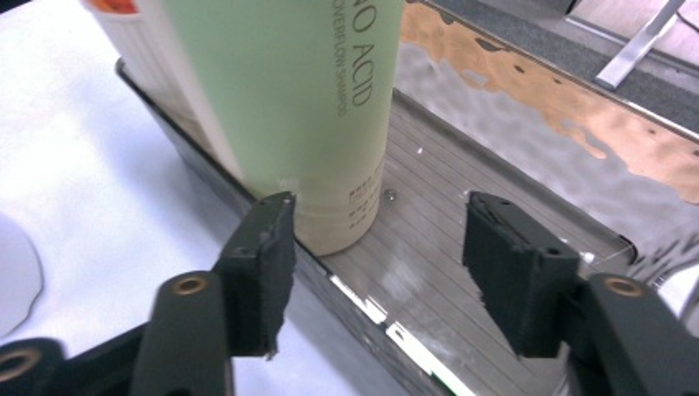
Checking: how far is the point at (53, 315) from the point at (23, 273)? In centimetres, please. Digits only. 3.7
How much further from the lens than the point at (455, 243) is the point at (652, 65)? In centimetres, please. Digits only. 96.0
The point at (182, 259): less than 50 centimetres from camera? Yes
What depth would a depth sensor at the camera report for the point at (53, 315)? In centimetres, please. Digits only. 19.4
